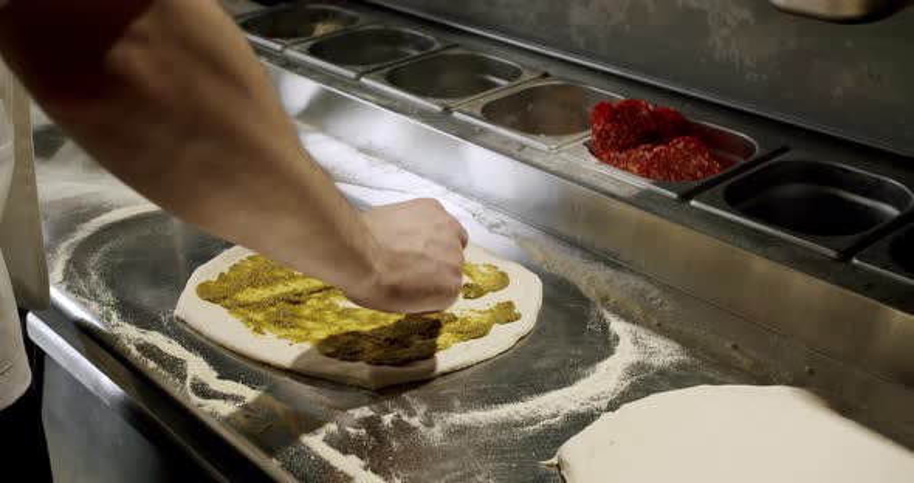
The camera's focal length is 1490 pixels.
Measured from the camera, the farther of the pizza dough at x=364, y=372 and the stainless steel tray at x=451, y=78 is the stainless steel tray.
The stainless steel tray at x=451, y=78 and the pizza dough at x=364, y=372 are 0.6 m apart.
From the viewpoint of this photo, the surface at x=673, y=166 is 1.4 m away.
